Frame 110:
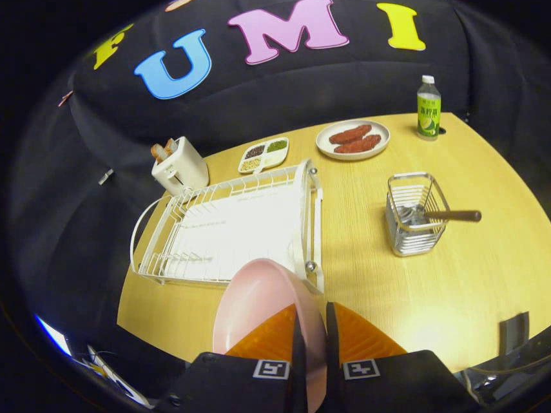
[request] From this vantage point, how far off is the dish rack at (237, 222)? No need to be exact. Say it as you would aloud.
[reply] forty-seven centimetres
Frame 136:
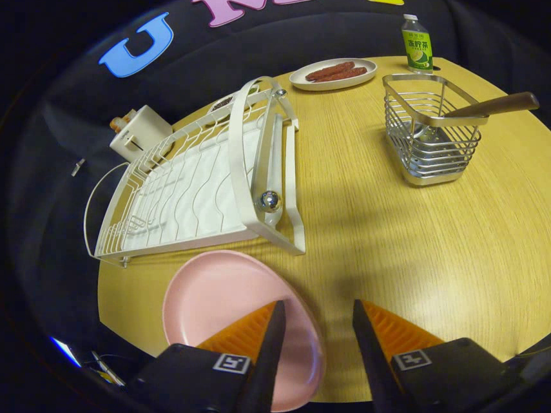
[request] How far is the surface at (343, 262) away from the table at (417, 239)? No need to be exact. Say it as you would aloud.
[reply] seven centimetres
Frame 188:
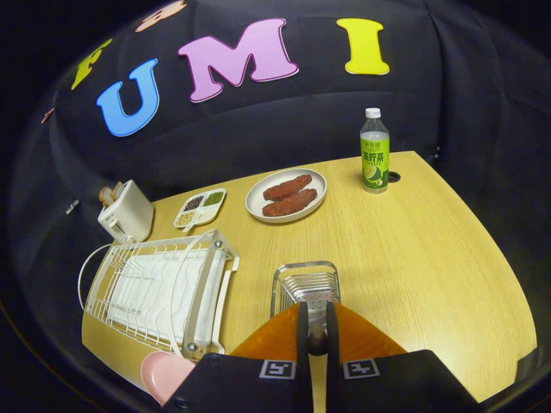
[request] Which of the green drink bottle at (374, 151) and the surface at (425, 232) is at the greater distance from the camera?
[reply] the green drink bottle at (374, 151)
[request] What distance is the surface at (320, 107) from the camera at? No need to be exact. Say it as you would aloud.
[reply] sixty-one centimetres
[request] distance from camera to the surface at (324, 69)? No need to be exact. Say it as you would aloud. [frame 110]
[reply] fifty-seven centimetres
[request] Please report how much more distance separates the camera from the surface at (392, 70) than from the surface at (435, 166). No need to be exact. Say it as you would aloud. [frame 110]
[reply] sixteen centimetres
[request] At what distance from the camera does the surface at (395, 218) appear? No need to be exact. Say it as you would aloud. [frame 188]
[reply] thirty-five centimetres
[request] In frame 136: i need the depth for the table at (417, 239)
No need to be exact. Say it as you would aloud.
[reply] fifteen centimetres
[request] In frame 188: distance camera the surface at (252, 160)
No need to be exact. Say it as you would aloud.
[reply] seventy-three centimetres
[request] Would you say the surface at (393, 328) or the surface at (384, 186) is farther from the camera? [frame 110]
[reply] the surface at (384, 186)
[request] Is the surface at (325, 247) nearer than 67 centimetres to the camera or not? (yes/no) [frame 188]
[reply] yes
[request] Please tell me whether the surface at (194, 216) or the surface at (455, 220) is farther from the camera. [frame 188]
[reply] the surface at (194, 216)
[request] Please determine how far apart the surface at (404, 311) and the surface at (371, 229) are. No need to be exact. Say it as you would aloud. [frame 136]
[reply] nine centimetres
